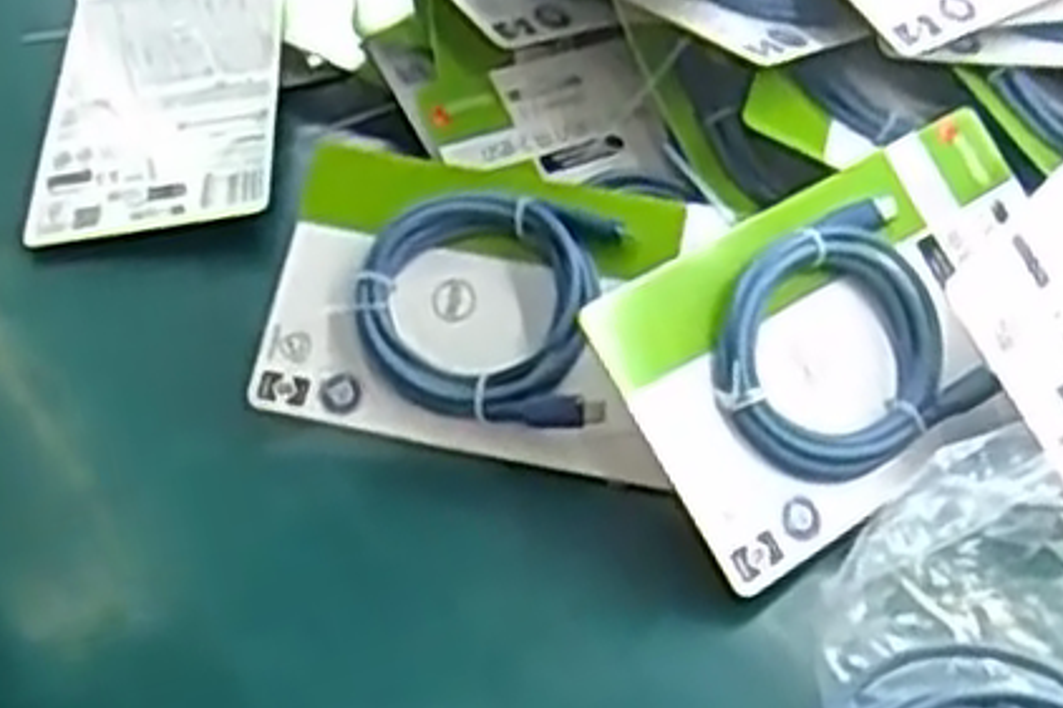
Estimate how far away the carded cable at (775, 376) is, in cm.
50.6
